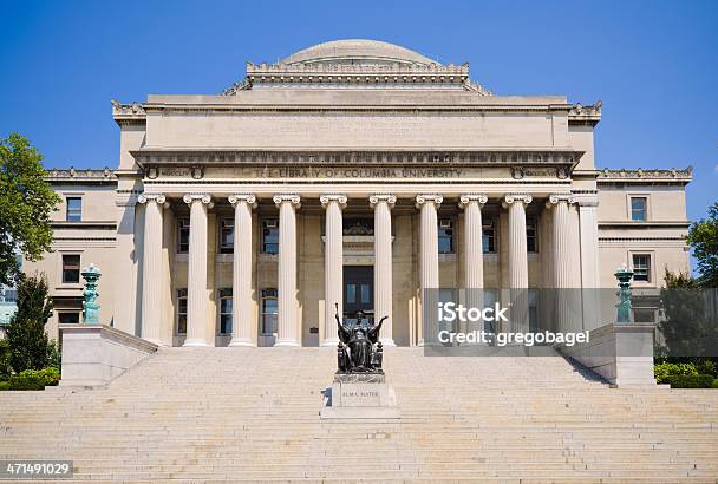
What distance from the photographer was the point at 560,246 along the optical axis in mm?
52094

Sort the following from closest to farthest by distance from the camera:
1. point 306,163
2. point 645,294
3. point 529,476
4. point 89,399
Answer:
1. point 529,476
2. point 89,399
3. point 306,163
4. point 645,294

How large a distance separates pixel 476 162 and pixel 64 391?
25386mm

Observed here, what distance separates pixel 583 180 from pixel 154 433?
31.7 meters

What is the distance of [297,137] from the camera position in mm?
53653

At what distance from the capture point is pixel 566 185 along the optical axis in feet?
171

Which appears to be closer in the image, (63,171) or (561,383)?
(561,383)

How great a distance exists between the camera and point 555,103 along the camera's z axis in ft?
180

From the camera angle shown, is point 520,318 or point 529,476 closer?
point 529,476

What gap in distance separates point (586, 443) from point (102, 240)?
44938 millimetres

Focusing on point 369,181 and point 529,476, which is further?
point 369,181

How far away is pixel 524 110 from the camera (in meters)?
54.3

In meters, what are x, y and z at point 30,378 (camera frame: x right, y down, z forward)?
(-14.25, 5.91, 41.16)

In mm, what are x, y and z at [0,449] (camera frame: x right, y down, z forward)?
(-11288, 6527, 29926)

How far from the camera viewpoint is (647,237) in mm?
65562

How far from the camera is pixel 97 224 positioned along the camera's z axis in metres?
66.7

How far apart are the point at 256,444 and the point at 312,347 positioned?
20542mm

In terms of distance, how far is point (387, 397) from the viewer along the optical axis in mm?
33222

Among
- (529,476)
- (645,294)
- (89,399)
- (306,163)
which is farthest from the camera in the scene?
(645,294)

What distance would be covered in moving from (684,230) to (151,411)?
44.4 m

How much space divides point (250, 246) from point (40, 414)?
20.2 meters

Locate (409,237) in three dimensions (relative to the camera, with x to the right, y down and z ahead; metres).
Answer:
(2.92, -0.24, 55.31)

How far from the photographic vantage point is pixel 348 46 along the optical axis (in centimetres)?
6880
